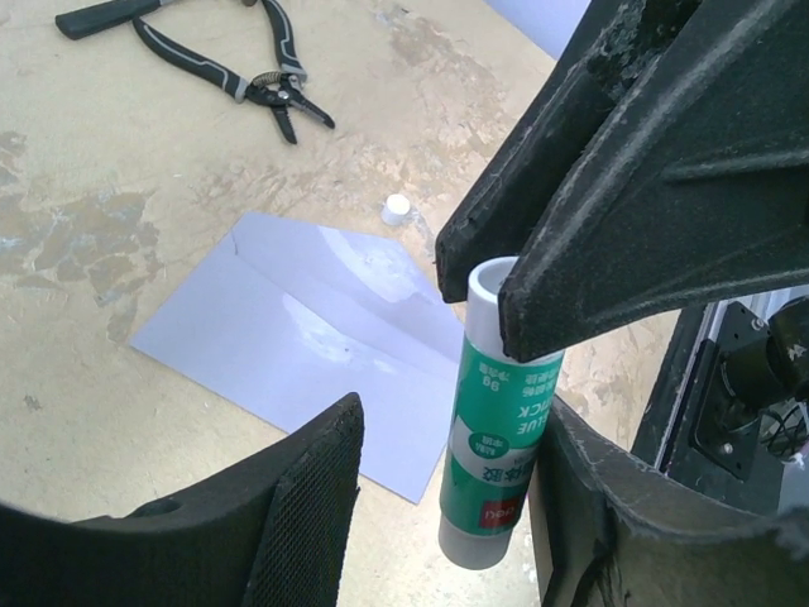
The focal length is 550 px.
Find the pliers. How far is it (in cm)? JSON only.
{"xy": [276, 87], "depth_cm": 47.5}
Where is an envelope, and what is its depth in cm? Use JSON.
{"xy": [305, 319], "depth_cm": 40.1}
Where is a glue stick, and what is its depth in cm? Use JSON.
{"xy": [503, 398], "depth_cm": 9.9}
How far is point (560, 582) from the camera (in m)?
0.100
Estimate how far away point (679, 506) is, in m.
0.078
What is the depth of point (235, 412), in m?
0.358
